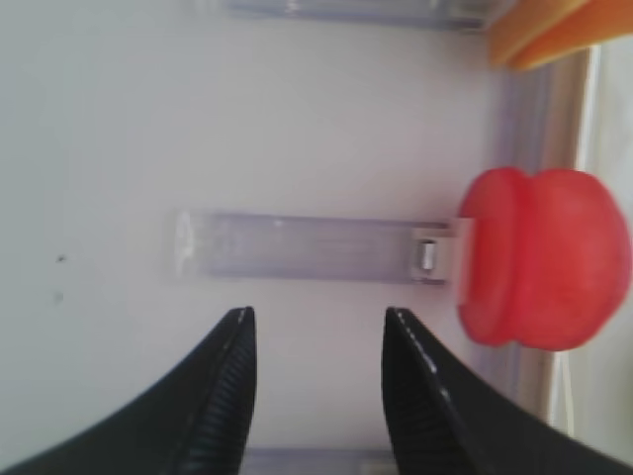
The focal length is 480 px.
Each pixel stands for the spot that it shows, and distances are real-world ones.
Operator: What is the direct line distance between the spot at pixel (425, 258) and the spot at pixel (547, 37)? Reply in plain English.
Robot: The spot at pixel (547, 37) lies at a distance from the spot at pixel (425, 258) of about 4.8 inches.
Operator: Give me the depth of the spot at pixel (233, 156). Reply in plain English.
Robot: Relative to the camera, the spot at pixel (233, 156) sits at a depth of 10.5 inches.
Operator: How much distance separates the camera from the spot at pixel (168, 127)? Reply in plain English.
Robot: The spot at pixel (168, 127) lies at roughly 10.4 inches from the camera.
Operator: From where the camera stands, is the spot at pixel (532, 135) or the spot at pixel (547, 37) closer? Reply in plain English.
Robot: The spot at pixel (532, 135) and the spot at pixel (547, 37) differ in depth, and the closer of them is the spot at pixel (547, 37).
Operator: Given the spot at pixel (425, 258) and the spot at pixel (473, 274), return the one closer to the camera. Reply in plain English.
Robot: Between the spot at pixel (425, 258) and the spot at pixel (473, 274), the one more in the foreground is the spot at pixel (473, 274).
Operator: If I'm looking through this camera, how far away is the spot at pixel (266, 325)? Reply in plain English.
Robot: From the lens, the spot at pixel (266, 325) is about 10.6 inches away.
